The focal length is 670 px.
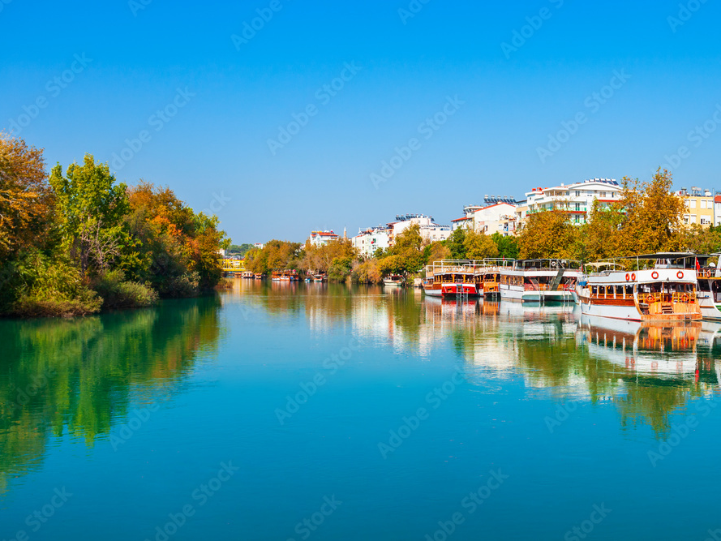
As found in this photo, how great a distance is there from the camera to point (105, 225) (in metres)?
54.3

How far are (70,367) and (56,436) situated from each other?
420 inches

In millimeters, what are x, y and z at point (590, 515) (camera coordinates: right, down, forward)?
(3886, 4132, 11365)

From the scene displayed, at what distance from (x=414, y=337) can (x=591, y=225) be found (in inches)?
1462

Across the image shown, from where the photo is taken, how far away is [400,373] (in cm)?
2464

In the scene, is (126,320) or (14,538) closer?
(14,538)

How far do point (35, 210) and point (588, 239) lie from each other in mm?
50771

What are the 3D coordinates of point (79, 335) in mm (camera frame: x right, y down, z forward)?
(-14943, 3446, 35790)

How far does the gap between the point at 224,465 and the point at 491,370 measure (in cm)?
1366

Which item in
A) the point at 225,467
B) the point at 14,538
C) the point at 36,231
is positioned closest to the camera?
the point at 14,538

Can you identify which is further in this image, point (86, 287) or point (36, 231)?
point (86, 287)

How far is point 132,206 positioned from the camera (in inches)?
2793

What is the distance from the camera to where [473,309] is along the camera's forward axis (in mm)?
58494

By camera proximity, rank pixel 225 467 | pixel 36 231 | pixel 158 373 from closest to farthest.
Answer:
pixel 225 467 < pixel 158 373 < pixel 36 231

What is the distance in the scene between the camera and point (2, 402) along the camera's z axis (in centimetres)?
1932

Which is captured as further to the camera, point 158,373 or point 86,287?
point 86,287

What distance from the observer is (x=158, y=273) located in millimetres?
68575

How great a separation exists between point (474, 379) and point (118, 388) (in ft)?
38.6

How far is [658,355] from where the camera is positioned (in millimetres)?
27961

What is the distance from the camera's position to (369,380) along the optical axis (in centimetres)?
2319

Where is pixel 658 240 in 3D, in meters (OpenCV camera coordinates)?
(23.05, -2.32, 52.02)

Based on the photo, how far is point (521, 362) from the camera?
26762mm

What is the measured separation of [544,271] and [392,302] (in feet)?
50.8
